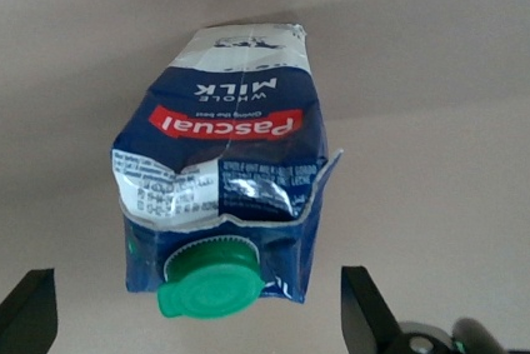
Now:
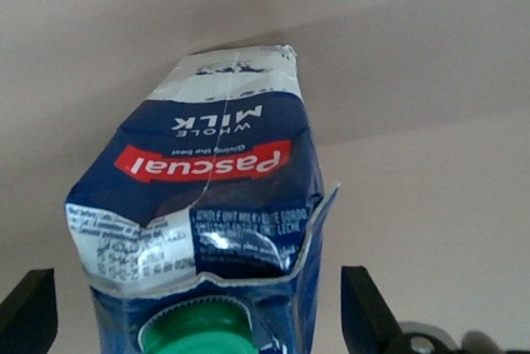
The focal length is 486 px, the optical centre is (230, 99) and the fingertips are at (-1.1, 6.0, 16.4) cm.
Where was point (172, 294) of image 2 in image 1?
[198, 230]
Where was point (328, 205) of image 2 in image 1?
[331, 167]
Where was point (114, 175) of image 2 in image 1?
[149, 129]
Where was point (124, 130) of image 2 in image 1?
[153, 92]
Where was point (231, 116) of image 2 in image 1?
[248, 86]
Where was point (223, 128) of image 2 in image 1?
[241, 96]
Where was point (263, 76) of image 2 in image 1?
[276, 52]
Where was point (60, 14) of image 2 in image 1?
out of view
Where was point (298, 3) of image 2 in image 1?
out of view
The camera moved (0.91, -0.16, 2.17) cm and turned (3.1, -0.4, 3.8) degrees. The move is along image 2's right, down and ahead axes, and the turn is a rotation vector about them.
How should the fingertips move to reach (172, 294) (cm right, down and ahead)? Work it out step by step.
Match in image 1: (198, 230)
Lens distortion: small
With the camera's turn undone = (198, 230) rotated by (-3.1, 0.4, -3.8) degrees = (211, 260)
Disparity in x = 211 - 172 = 39 px
Pixels from centre = 211 - 230 = -19 px
Depth = (focal length · move right - pixels from centre · move ahead) / disparity = (486 · 0.91 - (-19) · 2.17) / 39 = (442.26 - (-41.23)) / 39 = 483.49 / 39 = 12.4 cm
Right of the camera = (x - centre x) · depth / focal length = (172 - 230) · 12.4 / 486 = -1.5 cm
Down from the camera = (y - centre y) · depth / focal length = (294 - 99) · 12.4 / 486 = 5.0 cm
Offset = (right, down, depth) - fingertips = (-1.5, 5.0, 12.4) - (-1.1, 6.0, 16.4) = (-0.4, -1.0, -4.0) cm
Would closing now pinch that exact spot? maybe
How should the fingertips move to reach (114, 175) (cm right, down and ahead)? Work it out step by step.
Match in image 1: (149, 129)
Lens distortion: small
With the camera's turn undone = (149, 129) rotated by (-3.1, 0.4, -3.8) degrees = (155, 161)
Disparity in x = 155 - 114 = 41 px
Pixels from centre = 155 - 230 = -75 px
Depth = (focal length · move right - pixels from centre · move ahead) / disparity = (486 · 0.91 - (-75) · 2.17) / 41 = (442.26 - (-162.75)) / 41 = 605.01 / 41 = 14.8 cm
Right of the camera = (x - centre x) · depth / focal length = (114 - 230) · 14.8 / 486 = -3.5 cm
Down from the camera = (y - centre y) · depth / focal length = (175 - 99) · 14.8 / 486 = 2.3 cm
Offset = (right, down, depth) - fingertips = (-3.5, 2.3, 14.8) - (-1.1, 6.0, 16.4) = (-2.4, -3.7, -1.6) cm
Would closing now pinch that exact spot? no
